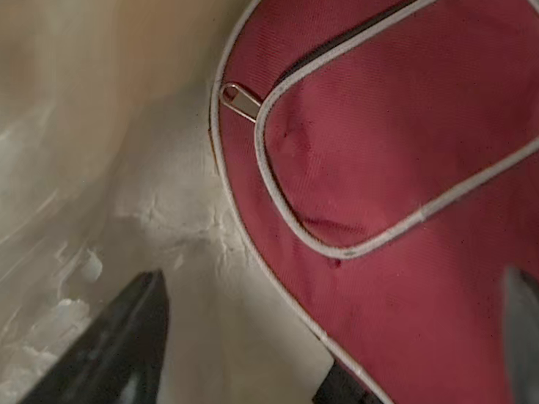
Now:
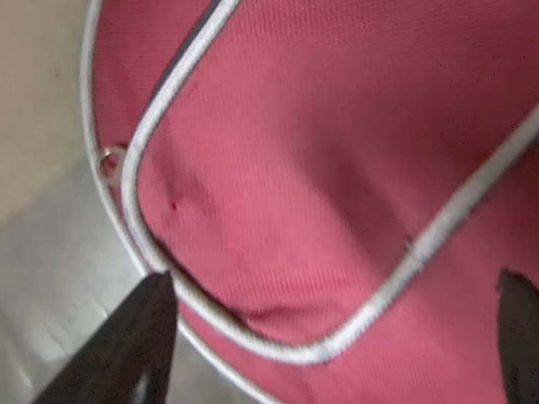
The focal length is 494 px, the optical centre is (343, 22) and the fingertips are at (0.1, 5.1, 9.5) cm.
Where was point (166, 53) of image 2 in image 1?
[309, 44]
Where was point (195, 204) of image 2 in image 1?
[296, 140]
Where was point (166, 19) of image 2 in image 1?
[315, 23]
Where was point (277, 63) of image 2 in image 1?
[381, 78]
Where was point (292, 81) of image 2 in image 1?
[384, 92]
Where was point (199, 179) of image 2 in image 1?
[305, 126]
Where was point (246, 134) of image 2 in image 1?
[345, 111]
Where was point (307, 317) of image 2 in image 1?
[341, 232]
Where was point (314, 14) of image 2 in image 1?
[414, 59]
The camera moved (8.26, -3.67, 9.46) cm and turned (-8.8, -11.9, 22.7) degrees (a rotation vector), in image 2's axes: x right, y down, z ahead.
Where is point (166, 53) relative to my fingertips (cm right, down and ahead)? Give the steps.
In image 1: (309, 44)
Lens distortion: small
Corrected for the turn = (309, 44) rotated by (8.8, 11.9, -22.7) degrees = (406, -39)
Shift in x = 406 - 166 = 240 px
Pixels from centre = 406 - 343 = 63 px
Depth = (focal length * move right - pixels from centre * move ahead) / shift = (494 * 8.26 - 63 * 9.46) / 240 = (4080.44 - 595.98) / 240 = 3484.46 / 240 = 14.5 cm
Right of the camera = (x - centre x) * depth / focal length = (166 - 343) * 14.5 / 494 = -5.2 cm
Down from the camera = (y - centre y) * depth / focal length = (53 - 22) * 14.5 / 494 = 0.9 cm
From the fingertips = (right, down, depth) - fingertips = (-5.2, 0.9, 14.5) - (0.1, 5.1, 9.5) = (-5.3, -4.2, 5.0) cm
If I closed now, would that point be between the fingertips? no
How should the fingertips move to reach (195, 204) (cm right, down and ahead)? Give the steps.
In image 1: (296, 140)
Lens distortion: small
Corrected for the turn = (296, 140) rotated by (8.8, 11.9, -22.7) degrees = (430, 53)
Shift in x = 430 - 195 = 235 px
Pixels from centre = 430 - 343 = 87 px
Depth = (focal length * move right - pixels from centre * move ahead) / shift = (494 * 8.26 - 87 * 9.46) / 235 = (4080.44 - 823.02) / 235 = 3257.42 / 235 = 13.9 cm
Right of the camera ≈ -4.1 cm
Down from the camera ≈ 4.8 cm
From the fingertips = (right, down, depth) - fingertips = (-4.1, 4.8, 13.9) - (0.1, 5.1, 9.5) = (-4.2, -0.3, 4.4) cm
If I closed now, would that point be between the fingertips? no
